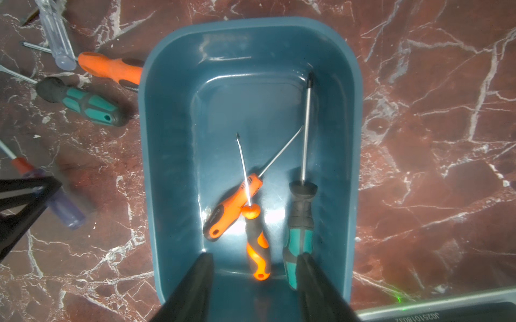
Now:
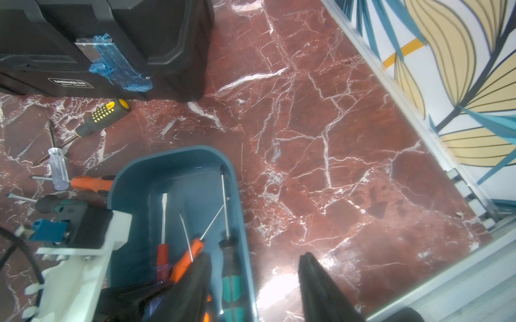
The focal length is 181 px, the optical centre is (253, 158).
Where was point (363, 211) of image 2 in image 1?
[506, 183]
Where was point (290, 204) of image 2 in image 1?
[397, 152]
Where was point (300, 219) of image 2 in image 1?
[405, 175]
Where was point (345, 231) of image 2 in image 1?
[466, 203]
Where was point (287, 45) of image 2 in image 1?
out of view
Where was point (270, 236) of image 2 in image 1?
hidden
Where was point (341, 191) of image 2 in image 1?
[485, 148]
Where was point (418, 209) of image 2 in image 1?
out of view
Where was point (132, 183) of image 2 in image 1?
[172, 76]
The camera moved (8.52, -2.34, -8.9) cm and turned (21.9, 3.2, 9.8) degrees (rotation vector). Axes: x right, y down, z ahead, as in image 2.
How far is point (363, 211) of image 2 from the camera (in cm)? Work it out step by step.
Same point in image 1: (506, 183)
Lens distortion: small
With the camera's turn undone = (506, 183) rotated by (-21.9, -3.2, -9.8) degrees = (503, 210)
Disparity in x = 503 − 363 = 140 px
Pixels from centre = 503 − 253 = 250 px
Depth = (focal length × move right − pixels from centre × move ahead) ÷ disparity = (181 × 8.52 − 250 × (-8.9)) ÷ 140 = (1542.12 − (-2225)) ÷ 140 = 3767.12 ÷ 140 = 26.9 cm
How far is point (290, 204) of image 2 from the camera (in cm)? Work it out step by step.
Same point in image 1: (397, 152)
Lens distortion: small
With the camera's turn undone = (397, 152) rotated by (-21.9, -3.2, -9.8) degrees = (389, 198)
Disparity in x = 389 − 290 = 99 px
Pixels from centre = 389 − 253 = 136 px
Depth = (focal length × move right − pixels from centre × move ahead) ÷ disparity = (181 × 8.52 − 136 × (-8.9)) ÷ 99 = (1542.12 − (-1210.4)) ÷ 99 = 2752.52 ÷ 99 = 27.8 cm
